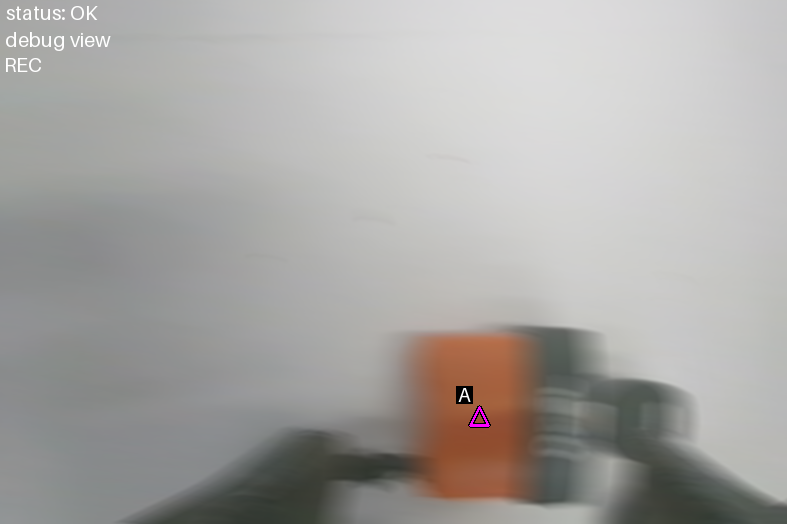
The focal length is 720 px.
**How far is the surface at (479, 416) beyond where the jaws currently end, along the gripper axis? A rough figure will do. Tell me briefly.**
The approach depth from the fingertips to the surface at (479, 416) is about 2 cm.

